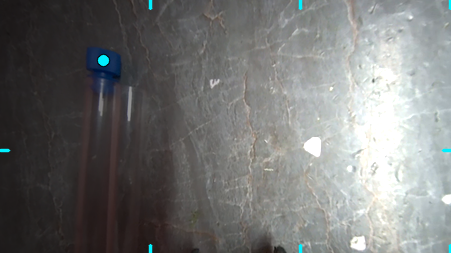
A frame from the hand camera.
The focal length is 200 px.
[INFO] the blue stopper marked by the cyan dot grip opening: 0.4 inches.
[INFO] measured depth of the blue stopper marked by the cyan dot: 3.8 inches.
